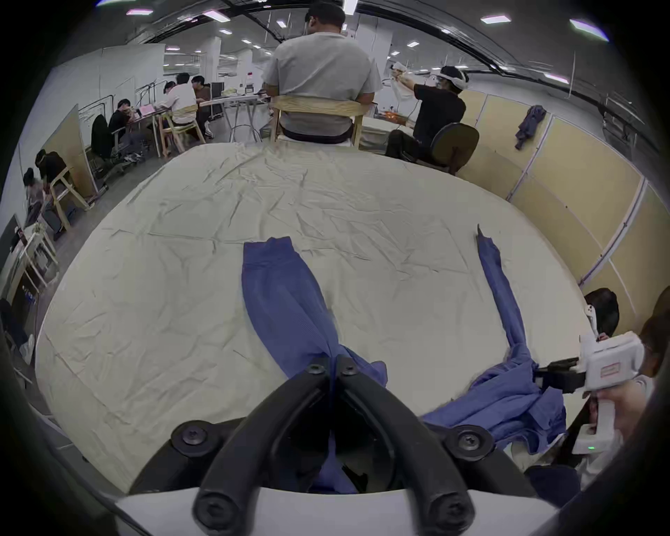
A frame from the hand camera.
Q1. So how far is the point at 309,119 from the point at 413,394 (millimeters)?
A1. 1143 millimeters

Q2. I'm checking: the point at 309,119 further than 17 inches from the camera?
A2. yep

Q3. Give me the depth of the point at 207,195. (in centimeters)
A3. 41.4 centimeters

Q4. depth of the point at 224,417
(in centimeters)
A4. 15.8 centimeters

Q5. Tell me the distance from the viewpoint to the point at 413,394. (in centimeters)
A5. 20.4 centimeters

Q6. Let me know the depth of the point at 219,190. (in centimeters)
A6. 43.4 centimeters

